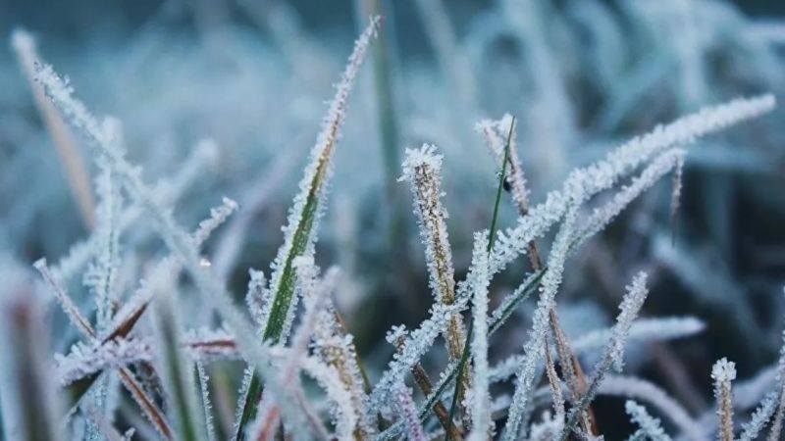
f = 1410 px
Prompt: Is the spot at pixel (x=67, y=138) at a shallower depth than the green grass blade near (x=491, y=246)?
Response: no

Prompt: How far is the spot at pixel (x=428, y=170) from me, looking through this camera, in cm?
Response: The depth is 17.7cm.

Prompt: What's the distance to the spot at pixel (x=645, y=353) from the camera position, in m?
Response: Roughly 0.265m.

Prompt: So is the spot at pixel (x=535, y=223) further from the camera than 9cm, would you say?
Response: yes

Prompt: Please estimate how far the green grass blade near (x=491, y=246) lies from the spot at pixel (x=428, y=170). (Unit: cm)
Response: I'd say 1.4cm.

